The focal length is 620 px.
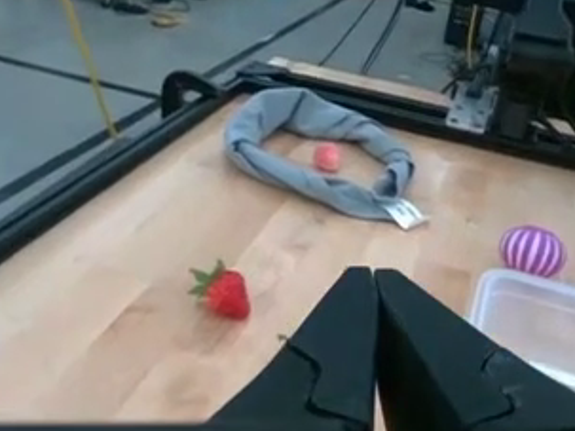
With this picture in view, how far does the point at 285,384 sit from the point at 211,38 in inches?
159.58

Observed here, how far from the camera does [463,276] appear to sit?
0.53m

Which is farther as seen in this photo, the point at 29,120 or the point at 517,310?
the point at 29,120

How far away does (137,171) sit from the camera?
2.088 feet

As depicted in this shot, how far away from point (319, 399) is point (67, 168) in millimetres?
2512

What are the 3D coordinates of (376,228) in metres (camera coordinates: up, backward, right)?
(-0.012, -0.584, 0.086)

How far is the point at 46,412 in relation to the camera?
0.38m

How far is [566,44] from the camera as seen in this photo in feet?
2.27

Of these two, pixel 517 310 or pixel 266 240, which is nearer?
pixel 517 310

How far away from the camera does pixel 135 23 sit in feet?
13.31

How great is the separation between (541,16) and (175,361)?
0.58 m

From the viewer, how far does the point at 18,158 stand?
2450 millimetres

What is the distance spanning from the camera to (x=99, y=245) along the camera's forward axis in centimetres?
52.4

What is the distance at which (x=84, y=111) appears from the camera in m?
2.90

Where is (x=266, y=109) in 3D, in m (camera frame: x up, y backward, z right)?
(0.125, -0.718, -0.023)

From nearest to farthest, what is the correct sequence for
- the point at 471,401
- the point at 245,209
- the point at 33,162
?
the point at 471,401, the point at 245,209, the point at 33,162

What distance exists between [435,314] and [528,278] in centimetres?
39.4

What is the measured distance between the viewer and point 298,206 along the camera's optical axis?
610mm

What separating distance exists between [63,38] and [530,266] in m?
3.75

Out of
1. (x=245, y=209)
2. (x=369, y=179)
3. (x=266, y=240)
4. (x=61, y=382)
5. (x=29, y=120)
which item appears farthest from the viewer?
(x=29, y=120)

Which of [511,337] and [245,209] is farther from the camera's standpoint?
[245,209]

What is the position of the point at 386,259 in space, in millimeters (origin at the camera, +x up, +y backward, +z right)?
(-38, -544, 88)

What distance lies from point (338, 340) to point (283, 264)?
17.61 inches
